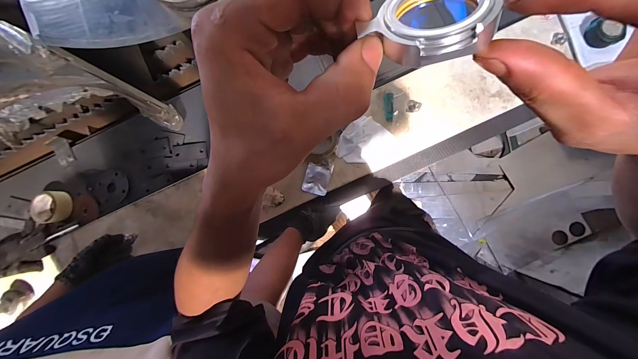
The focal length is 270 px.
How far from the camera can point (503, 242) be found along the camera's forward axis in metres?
1.744

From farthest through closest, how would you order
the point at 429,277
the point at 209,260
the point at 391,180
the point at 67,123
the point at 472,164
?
the point at 472,164 → the point at 67,123 → the point at 391,180 → the point at 429,277 → the point at 209,260

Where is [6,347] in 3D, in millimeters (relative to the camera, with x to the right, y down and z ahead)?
(-419, 226, 363)

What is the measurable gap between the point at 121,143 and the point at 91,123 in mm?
216

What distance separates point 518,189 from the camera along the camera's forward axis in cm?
166.5

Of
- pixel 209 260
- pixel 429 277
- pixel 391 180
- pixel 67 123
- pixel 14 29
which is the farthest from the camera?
pixel 67 123

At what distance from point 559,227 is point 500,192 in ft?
1.249

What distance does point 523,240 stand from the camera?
1.649 m

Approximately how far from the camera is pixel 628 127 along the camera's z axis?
0.110 m

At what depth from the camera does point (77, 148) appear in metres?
0.890

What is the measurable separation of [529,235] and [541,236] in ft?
0.196

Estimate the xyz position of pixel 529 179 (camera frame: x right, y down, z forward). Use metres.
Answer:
(1.259, 0.001, 1.621)

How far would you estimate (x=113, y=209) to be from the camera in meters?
0.834

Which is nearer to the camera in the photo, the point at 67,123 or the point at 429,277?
the point at 429,277

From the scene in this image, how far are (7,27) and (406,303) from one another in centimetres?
70.4

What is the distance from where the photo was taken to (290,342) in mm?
288

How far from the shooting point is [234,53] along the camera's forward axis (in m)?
0.113

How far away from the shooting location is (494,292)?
0.996 feet

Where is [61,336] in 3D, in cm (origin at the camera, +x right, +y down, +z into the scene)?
(-35.2, 21.5, 37.1)

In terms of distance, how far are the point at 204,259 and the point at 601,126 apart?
26.2cm

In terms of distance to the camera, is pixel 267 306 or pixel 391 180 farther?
pixel 391 180

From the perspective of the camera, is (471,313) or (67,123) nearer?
(471,313)

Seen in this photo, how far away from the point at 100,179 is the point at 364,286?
85.0cm
